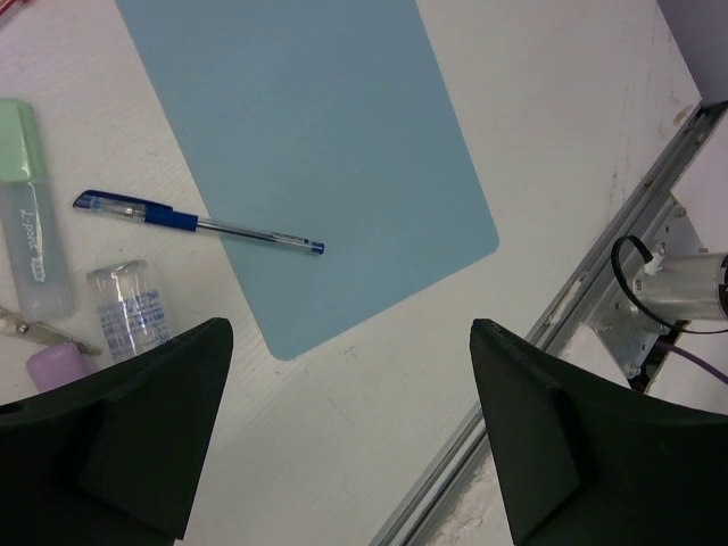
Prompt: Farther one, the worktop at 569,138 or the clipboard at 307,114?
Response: The worktop.

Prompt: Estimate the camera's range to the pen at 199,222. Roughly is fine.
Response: 27 centimetres.

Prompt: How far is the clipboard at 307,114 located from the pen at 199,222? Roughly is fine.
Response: 11 centimetres.

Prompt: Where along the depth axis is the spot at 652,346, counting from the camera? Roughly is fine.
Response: 47 centimetres.

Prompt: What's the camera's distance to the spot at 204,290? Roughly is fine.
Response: 28 centimetres.

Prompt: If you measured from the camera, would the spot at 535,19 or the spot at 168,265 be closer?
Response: The spot at 168,265.

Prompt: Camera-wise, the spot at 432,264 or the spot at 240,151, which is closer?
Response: The spot at 240,151.

